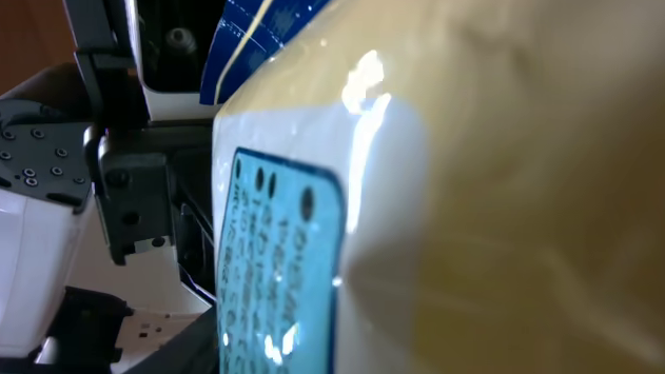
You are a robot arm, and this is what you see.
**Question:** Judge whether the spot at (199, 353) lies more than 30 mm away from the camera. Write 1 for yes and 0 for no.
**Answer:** 1

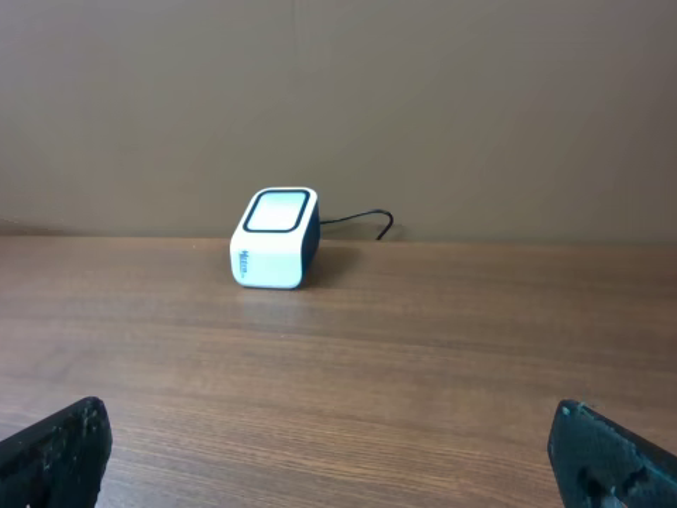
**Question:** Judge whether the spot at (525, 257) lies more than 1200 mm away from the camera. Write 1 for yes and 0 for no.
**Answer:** 0

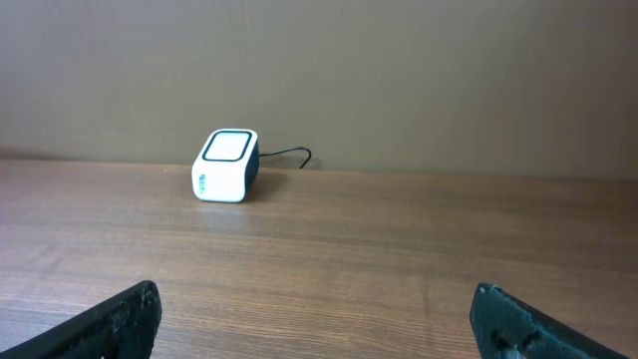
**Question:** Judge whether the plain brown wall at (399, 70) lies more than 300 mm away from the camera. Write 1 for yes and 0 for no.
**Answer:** 1

